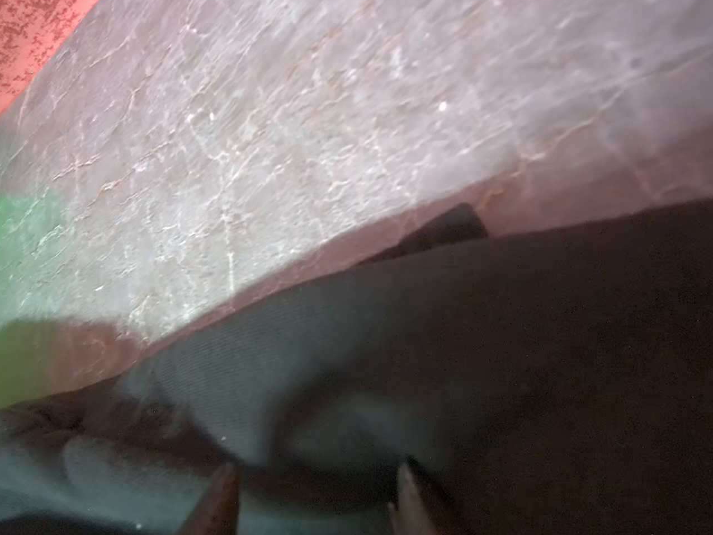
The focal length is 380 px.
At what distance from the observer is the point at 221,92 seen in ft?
0.570

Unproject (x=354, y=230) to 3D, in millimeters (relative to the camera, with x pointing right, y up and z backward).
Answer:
(-1, 11, -127)

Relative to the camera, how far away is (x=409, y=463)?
0.088 meters

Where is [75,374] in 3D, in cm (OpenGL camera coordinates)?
(-16.3, -5.8, -19.9)

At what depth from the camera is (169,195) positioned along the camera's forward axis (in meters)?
0.181

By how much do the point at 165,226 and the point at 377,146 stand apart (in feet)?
0.380

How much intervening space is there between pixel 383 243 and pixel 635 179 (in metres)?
0.062

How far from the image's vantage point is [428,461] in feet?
0.284

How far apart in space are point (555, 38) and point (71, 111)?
310 millimetres

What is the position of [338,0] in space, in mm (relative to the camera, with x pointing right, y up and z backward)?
(-8, 96, -147)

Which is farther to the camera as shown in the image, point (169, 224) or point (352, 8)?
point (169, 224)

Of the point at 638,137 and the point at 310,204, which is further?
the point at 310,204

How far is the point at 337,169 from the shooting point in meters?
0.134

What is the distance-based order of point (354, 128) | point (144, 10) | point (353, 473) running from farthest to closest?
point (144, 10) > point (354, 128) > point (353, 473)

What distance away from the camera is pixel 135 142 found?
206mm

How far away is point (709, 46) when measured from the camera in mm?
92

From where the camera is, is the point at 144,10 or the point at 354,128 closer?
the point at 354,128

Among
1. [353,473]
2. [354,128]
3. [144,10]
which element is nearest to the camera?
[353,473]

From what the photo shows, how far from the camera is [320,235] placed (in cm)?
13.3

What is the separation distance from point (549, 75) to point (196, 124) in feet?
0.493

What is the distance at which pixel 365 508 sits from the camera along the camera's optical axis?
0.302ft

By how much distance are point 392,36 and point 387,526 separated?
0.453 ft
